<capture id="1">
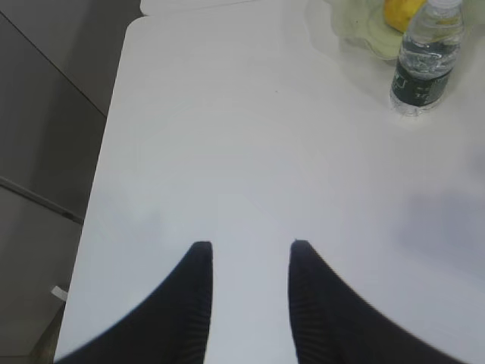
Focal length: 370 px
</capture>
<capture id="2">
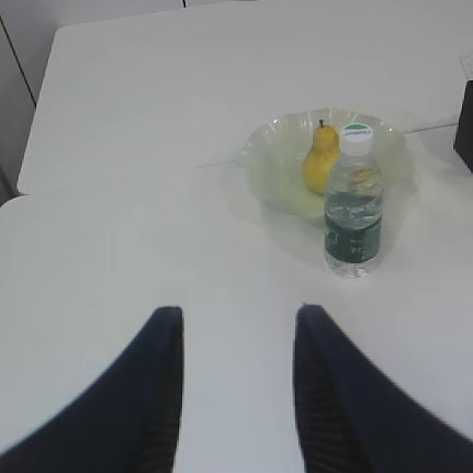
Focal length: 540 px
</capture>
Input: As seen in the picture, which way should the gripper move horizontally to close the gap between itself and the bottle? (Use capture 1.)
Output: right
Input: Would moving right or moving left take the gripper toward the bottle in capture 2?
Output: right
